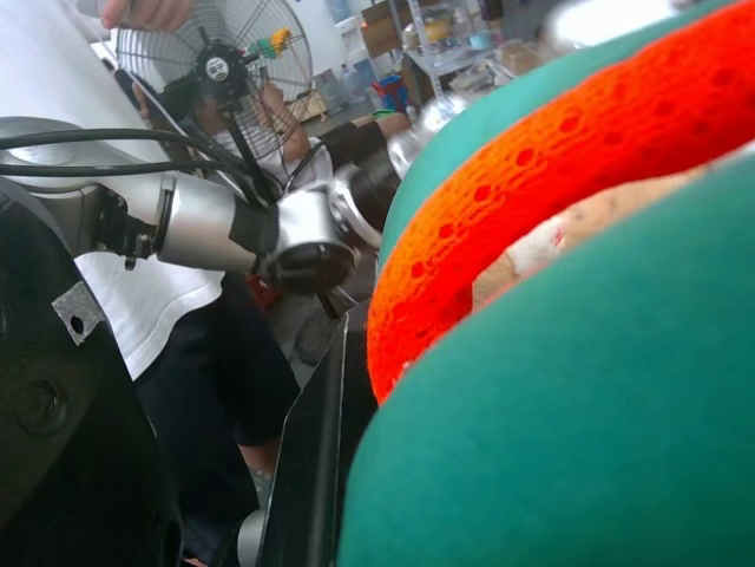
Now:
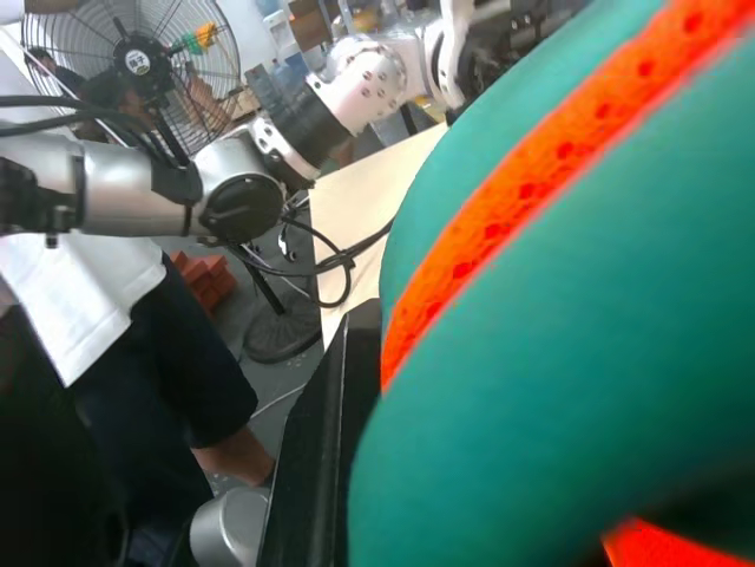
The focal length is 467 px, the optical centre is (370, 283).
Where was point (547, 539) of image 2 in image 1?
out of view
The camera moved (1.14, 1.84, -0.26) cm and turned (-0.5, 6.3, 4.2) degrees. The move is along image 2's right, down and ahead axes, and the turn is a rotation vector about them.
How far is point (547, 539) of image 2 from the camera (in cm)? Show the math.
Match in image 1: out of view, so can't triangulate
Estimated depth ≈ 5.2 cm
